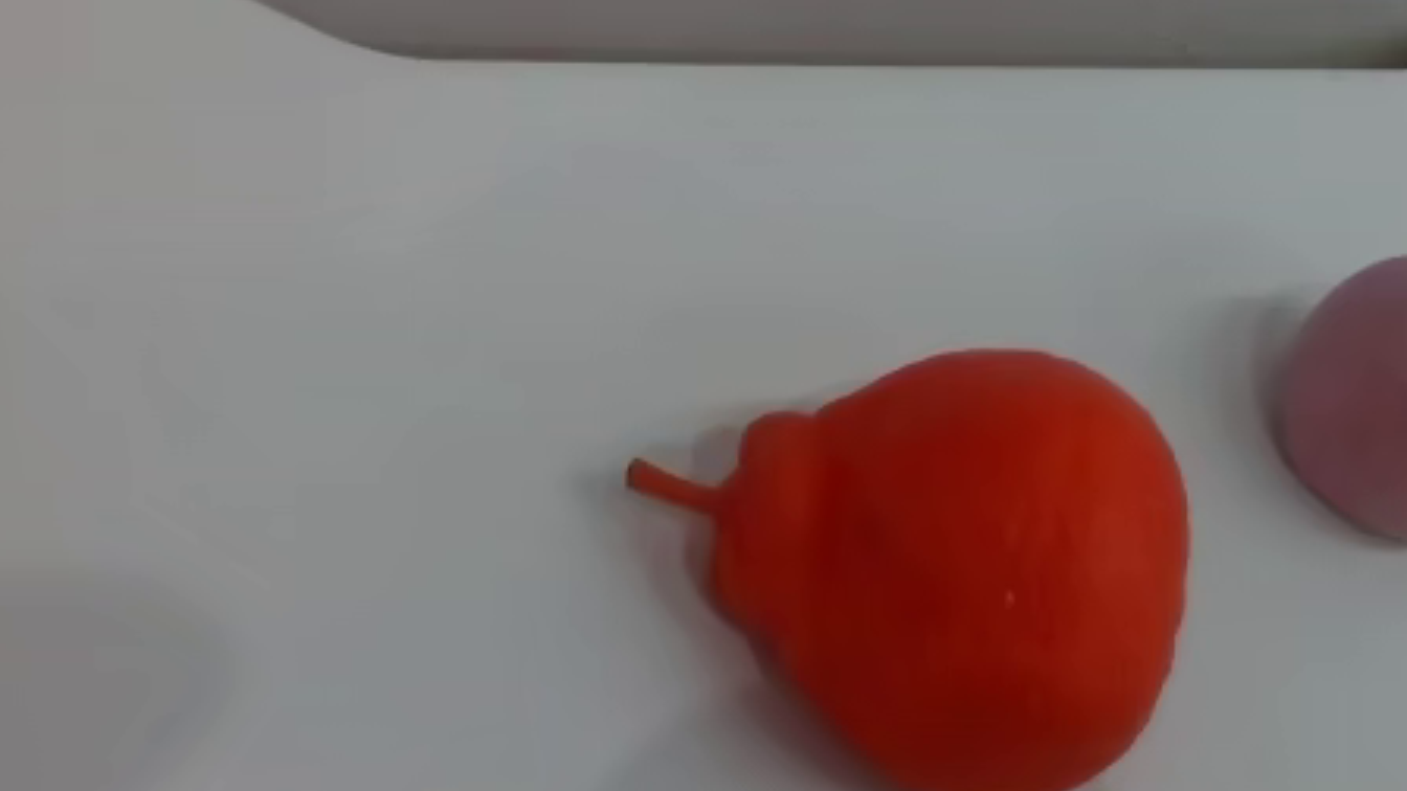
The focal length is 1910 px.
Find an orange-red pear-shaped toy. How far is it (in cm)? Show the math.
Location: (953, 547)
Edge pixels: (778, 653), (1185, 504)
Size in the image = √((1185 - 778)² + (653 - 504)²) = 433 px
Physical size ≈ 7.7 cm
Distance from the camera = focal length · physical size / size in the image = 1910 · 7.7 / 433 = 34.0 cm
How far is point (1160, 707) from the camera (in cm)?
39.1
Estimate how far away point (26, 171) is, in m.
0.35
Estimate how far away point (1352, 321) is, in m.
0.43
